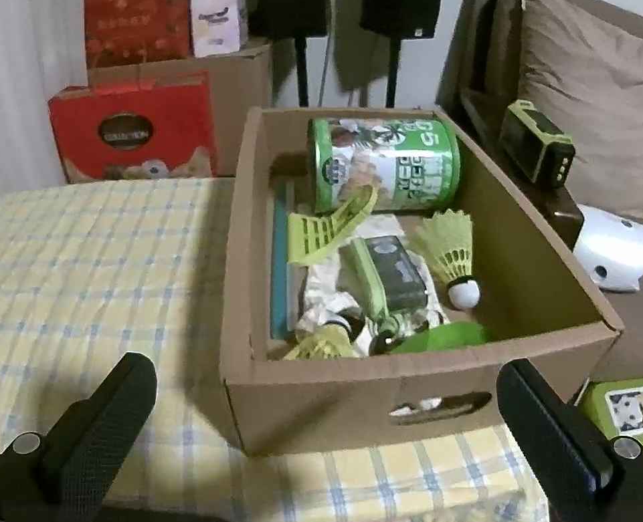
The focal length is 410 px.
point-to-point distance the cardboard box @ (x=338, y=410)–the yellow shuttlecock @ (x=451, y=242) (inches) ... 7.8
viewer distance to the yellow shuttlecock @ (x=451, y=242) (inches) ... 13.6
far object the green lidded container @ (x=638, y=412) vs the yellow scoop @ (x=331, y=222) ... green lidded container
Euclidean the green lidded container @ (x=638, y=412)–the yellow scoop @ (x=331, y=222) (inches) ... 26.2
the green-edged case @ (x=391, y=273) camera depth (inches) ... 12.4
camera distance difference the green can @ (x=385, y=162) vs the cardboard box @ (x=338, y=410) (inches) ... 6.9
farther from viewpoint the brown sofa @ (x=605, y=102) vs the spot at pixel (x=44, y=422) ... brown sofa @ (x=605, y=102)
